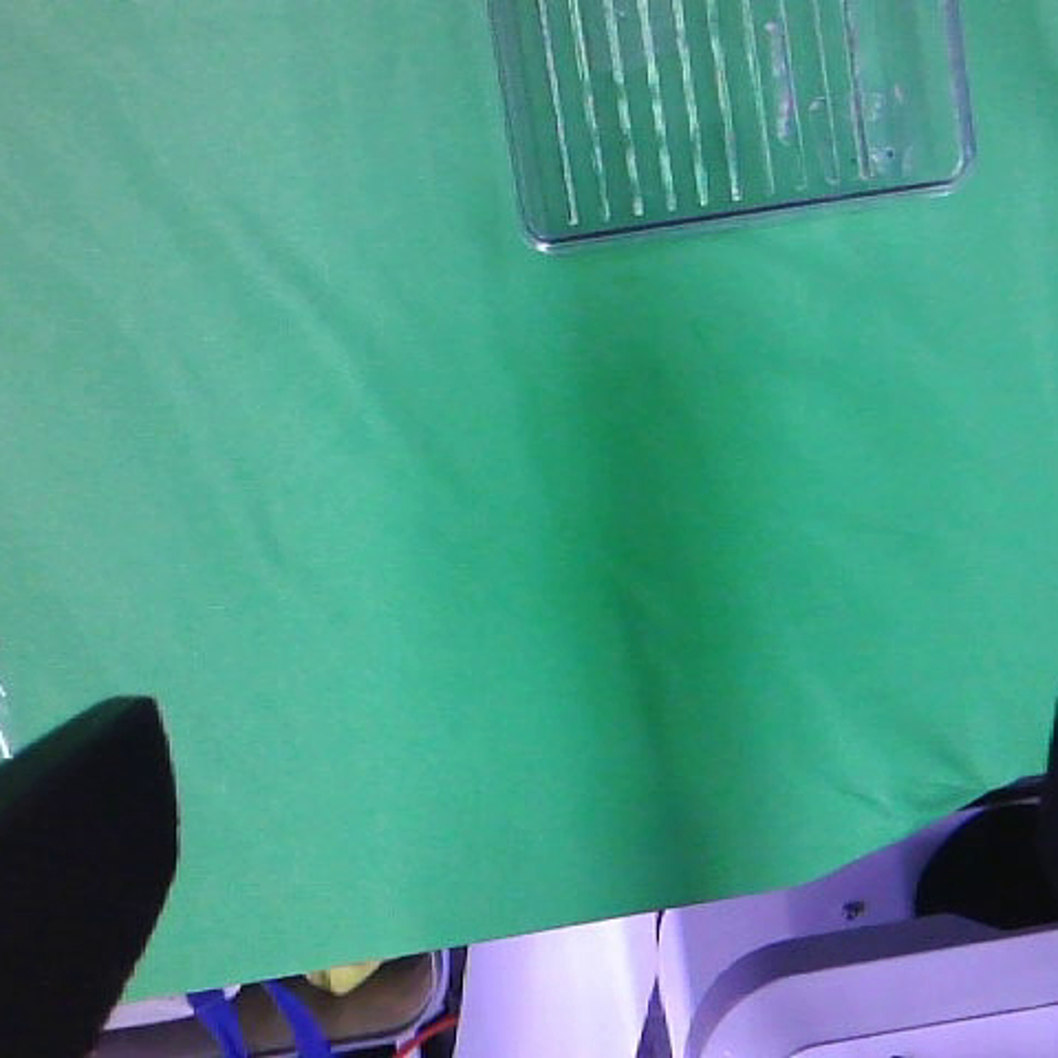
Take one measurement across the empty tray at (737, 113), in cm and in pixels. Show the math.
True span ~ 15.5 cm
Edges: (505, 126), (964, 65)
Span in the image = sqrt((964 - 505)**2 + (126 - 65)**2) = 463 px
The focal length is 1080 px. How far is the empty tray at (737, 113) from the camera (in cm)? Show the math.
Distance from the camera = focal length * true span / span in the image = 1080 * 15.5 / 463 = 36.2 cm
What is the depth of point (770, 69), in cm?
36.4
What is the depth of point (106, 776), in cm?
10.5
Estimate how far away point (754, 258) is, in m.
0.37
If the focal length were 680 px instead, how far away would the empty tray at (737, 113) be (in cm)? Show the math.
Distance from the camera = focal length * true span / span in the image = 680 * 15.5 / 463 = 22.8 cm
